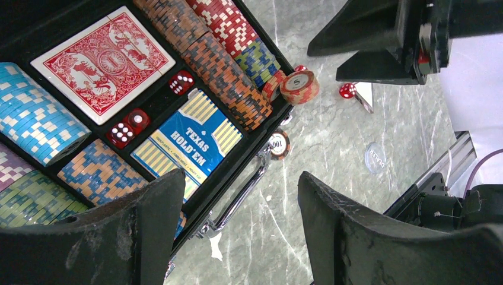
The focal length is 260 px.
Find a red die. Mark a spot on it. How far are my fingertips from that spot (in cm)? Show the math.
Where the fingertips would meet: at (240, 174), depth ≈ 14.9 cm
Red die: at (182, 80), depth ≈ 24.5 cm
Ahead = object depth - fingertip depth = 24.5 - 14.9 = 9.6 cm
Right of the fingertips ≈ -6.0 cm
Down from the fingertips ≈ -7.8 cm
Total distance = √(ahead² + right² + down²) = √(9.6² + (-6.0)² + (-7.8)²) = 13.7 cm
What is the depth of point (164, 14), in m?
0.226
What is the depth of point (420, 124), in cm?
50.9
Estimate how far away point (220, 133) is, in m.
0.258
